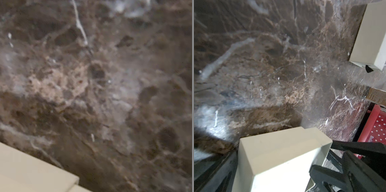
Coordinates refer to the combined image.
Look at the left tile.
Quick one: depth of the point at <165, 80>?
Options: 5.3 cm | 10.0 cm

10.0 cm

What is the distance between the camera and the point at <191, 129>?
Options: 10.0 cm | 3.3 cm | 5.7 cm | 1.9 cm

10.0 cm

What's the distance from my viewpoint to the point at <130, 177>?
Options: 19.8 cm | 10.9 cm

10.9 cm

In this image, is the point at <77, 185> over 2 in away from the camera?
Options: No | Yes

Yes

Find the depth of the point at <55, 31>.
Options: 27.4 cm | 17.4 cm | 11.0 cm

11.0 cm

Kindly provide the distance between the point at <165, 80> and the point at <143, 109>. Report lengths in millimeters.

14 mm.

